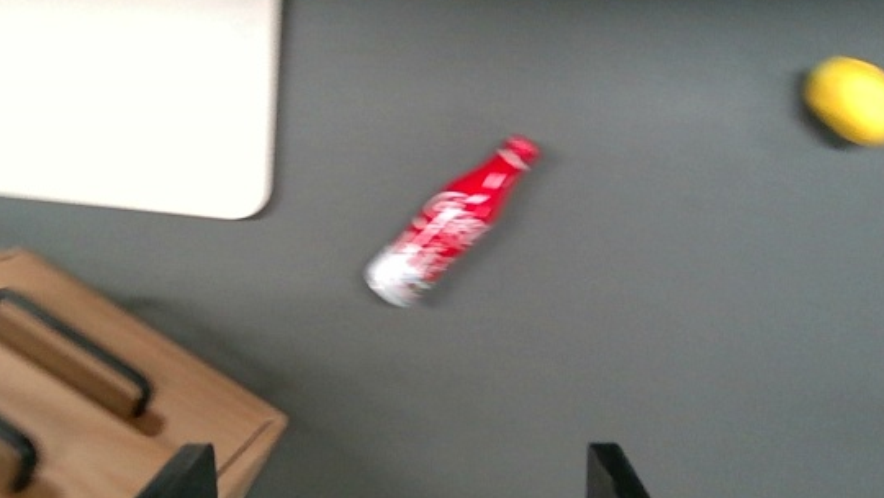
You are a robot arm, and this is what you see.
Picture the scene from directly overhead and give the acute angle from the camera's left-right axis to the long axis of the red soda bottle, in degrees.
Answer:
46
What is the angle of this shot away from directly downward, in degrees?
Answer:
11
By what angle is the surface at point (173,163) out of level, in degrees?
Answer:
0
